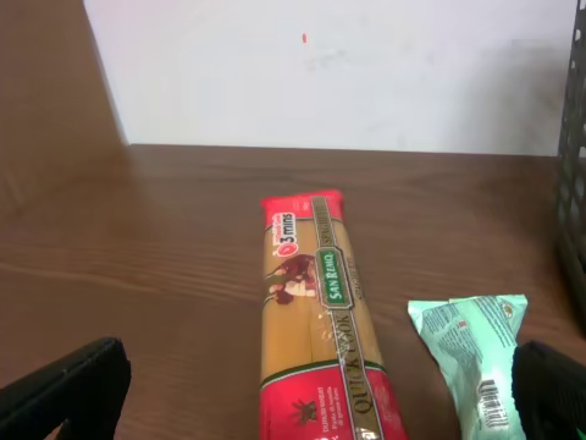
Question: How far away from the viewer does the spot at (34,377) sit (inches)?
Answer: 3.0 in.

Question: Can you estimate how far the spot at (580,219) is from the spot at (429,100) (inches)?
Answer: 12.5 in.

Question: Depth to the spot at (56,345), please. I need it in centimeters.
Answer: 34.6 cm.

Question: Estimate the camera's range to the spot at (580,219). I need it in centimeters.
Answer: 28.9 cm.

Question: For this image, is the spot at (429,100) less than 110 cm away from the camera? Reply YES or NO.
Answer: YES.

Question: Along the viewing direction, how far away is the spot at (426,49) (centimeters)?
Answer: 52.2 cm.

